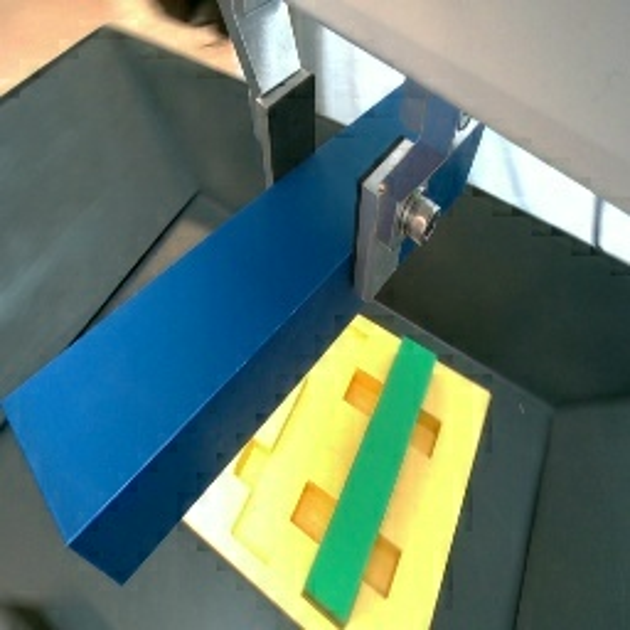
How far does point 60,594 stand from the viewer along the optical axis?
361 millimetres

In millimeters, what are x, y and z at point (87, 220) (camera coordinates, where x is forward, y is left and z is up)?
(493, 286, 92)

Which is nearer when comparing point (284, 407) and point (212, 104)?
point (284, 407)

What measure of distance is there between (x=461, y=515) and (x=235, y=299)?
0.356m

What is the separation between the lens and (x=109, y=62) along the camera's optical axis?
0.510m

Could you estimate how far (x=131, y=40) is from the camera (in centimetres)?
50.2

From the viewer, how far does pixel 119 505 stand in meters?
0.101

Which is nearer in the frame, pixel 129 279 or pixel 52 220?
pixel 52 220

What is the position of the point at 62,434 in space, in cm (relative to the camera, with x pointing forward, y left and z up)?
(10.5, 6.8, -2.5)

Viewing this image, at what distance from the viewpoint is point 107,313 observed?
501 millimetres

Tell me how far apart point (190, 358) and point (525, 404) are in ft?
1.441

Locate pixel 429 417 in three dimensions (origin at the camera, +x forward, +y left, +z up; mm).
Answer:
(385, -122, -77)

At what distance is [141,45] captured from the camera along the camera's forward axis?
499 mm

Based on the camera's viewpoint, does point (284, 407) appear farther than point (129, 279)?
No

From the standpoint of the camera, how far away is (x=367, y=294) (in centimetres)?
14.4

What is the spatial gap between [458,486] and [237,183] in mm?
396

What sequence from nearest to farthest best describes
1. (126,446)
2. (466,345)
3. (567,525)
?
(126,446), (567,525), (466,345)

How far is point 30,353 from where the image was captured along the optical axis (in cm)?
44.9

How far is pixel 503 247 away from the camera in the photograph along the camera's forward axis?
38.3 cm

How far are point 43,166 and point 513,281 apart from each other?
554 mm

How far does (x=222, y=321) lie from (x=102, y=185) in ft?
1.546

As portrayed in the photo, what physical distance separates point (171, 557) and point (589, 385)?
0.451 metres

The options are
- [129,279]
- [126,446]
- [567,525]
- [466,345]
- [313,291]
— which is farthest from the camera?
[129,279]
